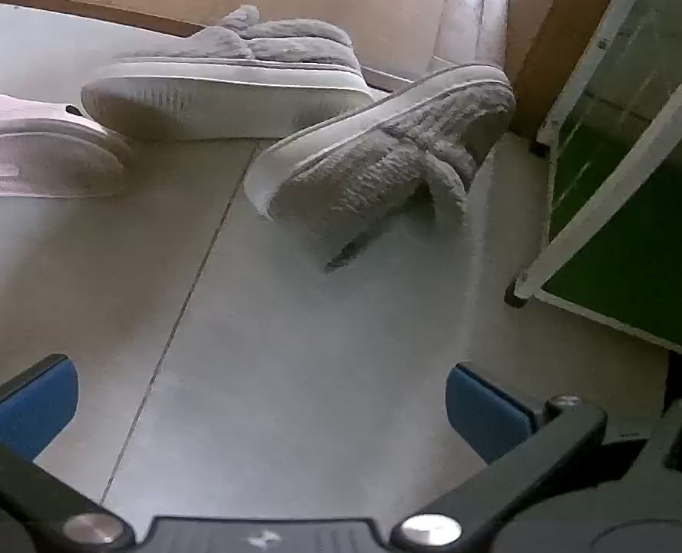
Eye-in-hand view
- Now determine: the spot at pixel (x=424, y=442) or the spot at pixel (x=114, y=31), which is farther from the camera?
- the spot at pixel (x=114, y=31)
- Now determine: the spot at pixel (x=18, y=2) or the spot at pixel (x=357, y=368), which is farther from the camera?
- the spot at pixel (x=18, y=2)
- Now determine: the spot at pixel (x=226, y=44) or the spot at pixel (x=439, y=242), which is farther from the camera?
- the spot at pixel (x=439, y=242)
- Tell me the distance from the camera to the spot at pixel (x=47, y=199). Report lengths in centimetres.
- approx. 47.0 cm
